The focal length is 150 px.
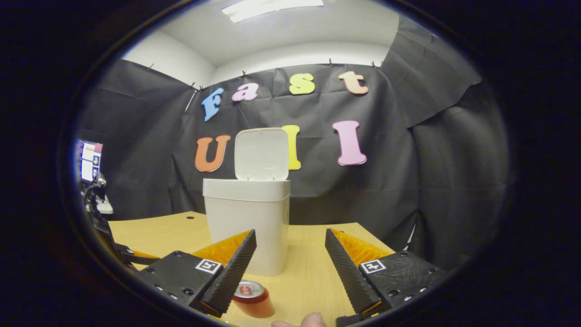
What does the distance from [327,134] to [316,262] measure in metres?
0.742

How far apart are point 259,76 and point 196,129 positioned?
2.490ft

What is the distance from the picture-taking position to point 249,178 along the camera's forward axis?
480 mm

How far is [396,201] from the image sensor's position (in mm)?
669

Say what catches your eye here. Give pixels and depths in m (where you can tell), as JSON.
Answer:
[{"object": "monitor", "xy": [90, 160]}, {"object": "bin", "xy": [247, 222], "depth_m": 0.279}, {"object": "can", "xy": [252, 297]}]

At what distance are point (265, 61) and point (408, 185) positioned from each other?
215.8 centimetres

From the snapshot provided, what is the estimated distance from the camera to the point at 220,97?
104.6 cm

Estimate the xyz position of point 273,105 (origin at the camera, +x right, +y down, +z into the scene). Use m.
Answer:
(-0.143, -0.516, 0.937)

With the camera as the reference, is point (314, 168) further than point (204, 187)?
Yes

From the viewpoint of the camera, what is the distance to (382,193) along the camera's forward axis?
0.701m

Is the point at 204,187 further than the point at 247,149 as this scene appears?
No

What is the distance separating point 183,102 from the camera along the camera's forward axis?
3.330 feet

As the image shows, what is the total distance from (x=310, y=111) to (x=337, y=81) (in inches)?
14.76

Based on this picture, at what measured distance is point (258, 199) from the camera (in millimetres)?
283

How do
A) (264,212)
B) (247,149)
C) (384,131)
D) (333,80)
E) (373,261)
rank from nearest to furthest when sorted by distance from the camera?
(373,261)
(264,212)
(247,149)
(384,131)
(333,80)

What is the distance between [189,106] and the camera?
106.2 cm

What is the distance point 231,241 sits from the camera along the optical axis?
0.364ft

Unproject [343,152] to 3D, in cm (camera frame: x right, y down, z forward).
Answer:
(27.8, -10.0, 76.2)
